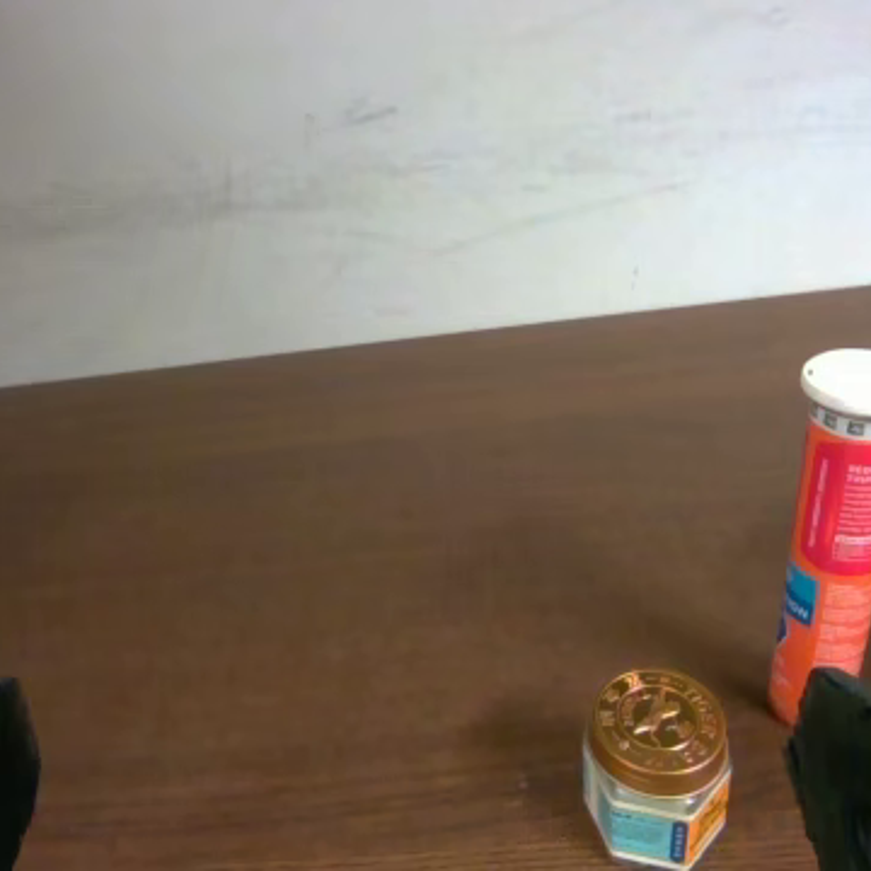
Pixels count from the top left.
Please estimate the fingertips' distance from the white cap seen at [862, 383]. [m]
0.183 meters
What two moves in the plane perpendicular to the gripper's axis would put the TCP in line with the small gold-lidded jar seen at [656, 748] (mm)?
66 millimeters to the right and 103 millimeters down
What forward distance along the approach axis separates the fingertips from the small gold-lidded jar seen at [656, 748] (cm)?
8.8 centimeters
